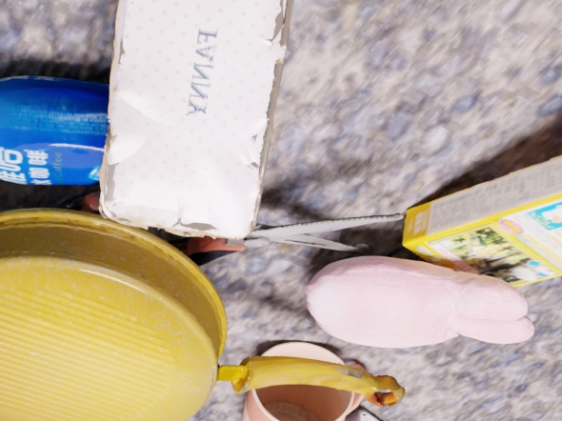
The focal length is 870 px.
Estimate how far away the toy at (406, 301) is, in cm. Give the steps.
Endpoints: (305, 301), (525, 301)
True span ≈ 15.7 cm
Span in pixels = 525 - 305 = 220 px
Distance = focal length × true span / span in pixels = 870 × 15.7 / 220 = 62.1 cm
